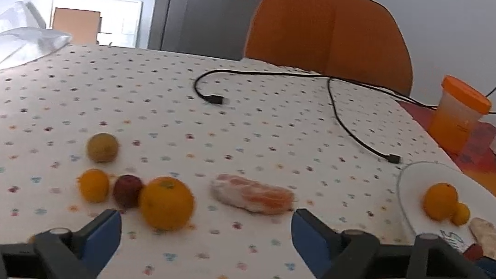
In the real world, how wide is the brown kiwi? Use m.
0.029 m.

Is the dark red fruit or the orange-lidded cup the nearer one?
The dark red fruit.

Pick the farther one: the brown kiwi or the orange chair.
The orange chair.

